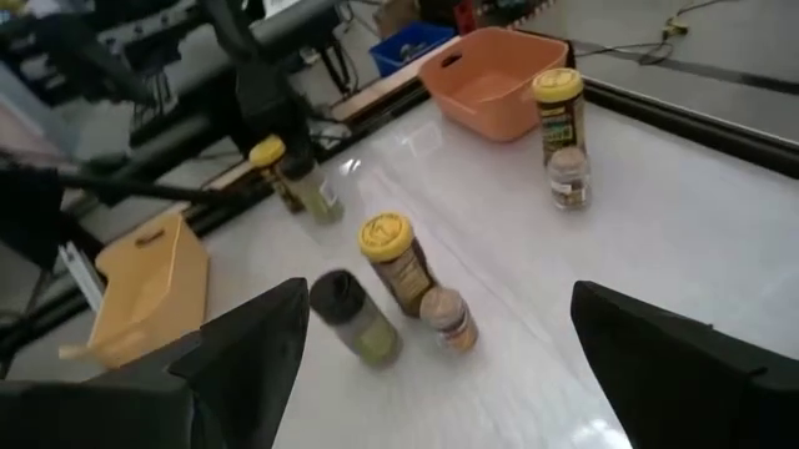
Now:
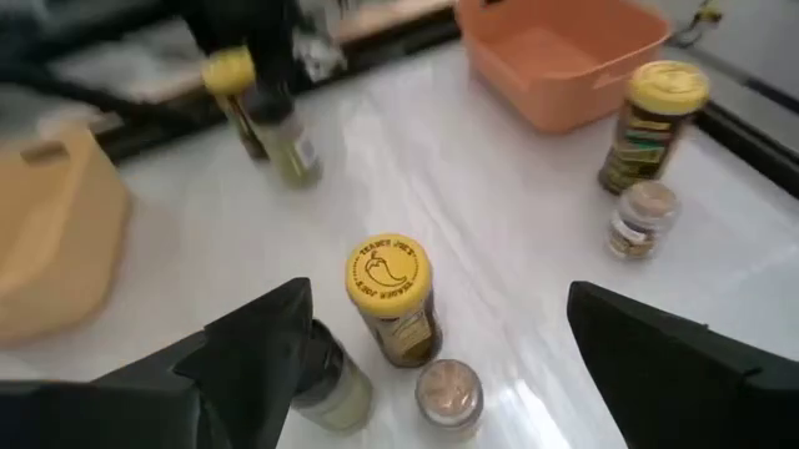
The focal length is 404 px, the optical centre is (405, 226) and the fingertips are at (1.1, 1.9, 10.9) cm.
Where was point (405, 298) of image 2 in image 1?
[396, 243]
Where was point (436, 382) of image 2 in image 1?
[431, 299]
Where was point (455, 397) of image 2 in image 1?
[444, 305]
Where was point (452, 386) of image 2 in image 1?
[441, 299]
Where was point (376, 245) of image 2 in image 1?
[375, 219]
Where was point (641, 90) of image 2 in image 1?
[538, 90]
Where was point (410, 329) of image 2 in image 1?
[410, 276]
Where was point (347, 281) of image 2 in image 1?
[359, 243]
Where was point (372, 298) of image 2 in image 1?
[375, 248]
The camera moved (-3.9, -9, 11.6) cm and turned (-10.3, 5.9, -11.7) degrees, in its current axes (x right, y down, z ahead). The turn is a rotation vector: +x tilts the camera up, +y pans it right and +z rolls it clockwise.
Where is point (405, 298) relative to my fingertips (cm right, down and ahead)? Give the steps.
Match in image 1: (396, 243)
Lens distortion: small
Without the rotation = (396, 243) rotated by (10.3, -5.9, 11.7) degrees = (358, 164)
Shift in y = 164 - 298 = -134 px
Pixels from centre = 164 - 226 = -62 px
Depth = (focal length * move down - pixels from centre * move ahead) / shift = (404 * (-9) - (-62) * 11.6) / (-134) = (-3636 - (-719.2)) / (-134) = -2916.8 / (-134) = 21.8 cm
Right of the camera = (x - centre x) * depth / focal length = (405 - 405) * 21.8 / 404 = 0.0 cm
Down from the camera = (y - centre y) * depth / focal length = (298 - 226) * 21.8 / 404 = 3.9 cm
Offset = (right, down, depth) - fingertips = (0.0, 3.9, 21.8) - (1.1, 1.9, 10.9) = (-1.1, 2.0, 10.9) cm
Would closing now pinch that exact spot? no
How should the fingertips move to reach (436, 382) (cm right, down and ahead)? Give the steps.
Match in image 1: (431, 299)
Lens distortion: small
Without the rotation = (431, 299) rotated by (10.3, -5.9, 11.7) degrees = (382, 225)
Shift in y = 225 - 382 = -157 px
Pixels from centre = 225 - 226 = -1 px
Depth = (focal length * move down - pixels from centre * move ahead) / shift = (404 * (-9) - (-1) * 11.6) / (-157) = (-3636 - (-11.6)) / (-157) = -3624.4 / (-157) = 23.1 cm
Right of the camera = (x - centre x) * depth / focal length = (436 - 405) * 23.1 / 404 = 1.8 cm
Down from the camera = (y - centre y) * depth / focal length = (382 - 226) * 23.1 / 404 = 8.9 cm
Offset = (right, down, depth) - fingertips = (1.8, 8.9, 23.1) - (1.1, 1.9, 10.9) = (0.7, 7.0, 12.2) cm
Would closing now pinch that exact spot? no
